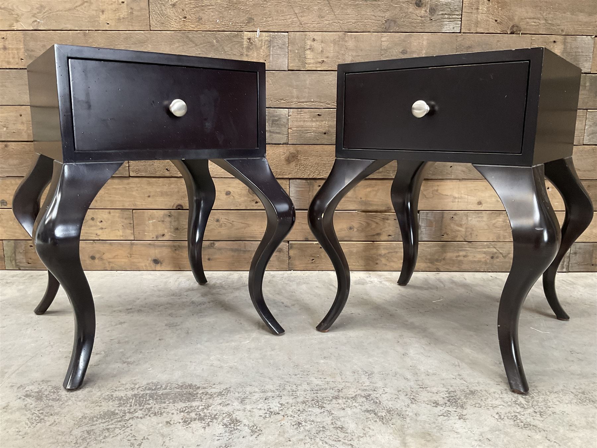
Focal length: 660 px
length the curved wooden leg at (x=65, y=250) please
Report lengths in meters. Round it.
around 0.42 meters
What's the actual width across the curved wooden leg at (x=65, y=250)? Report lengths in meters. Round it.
around 0.08 meters
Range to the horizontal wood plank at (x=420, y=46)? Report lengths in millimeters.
around 1854 millimeters
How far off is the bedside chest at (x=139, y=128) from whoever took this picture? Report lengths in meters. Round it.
around 1.29 meters
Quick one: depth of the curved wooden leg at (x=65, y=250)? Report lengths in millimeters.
around 1219 millimeters
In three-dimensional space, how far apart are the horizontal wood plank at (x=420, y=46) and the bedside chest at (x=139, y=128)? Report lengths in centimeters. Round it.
around 92 centimeters
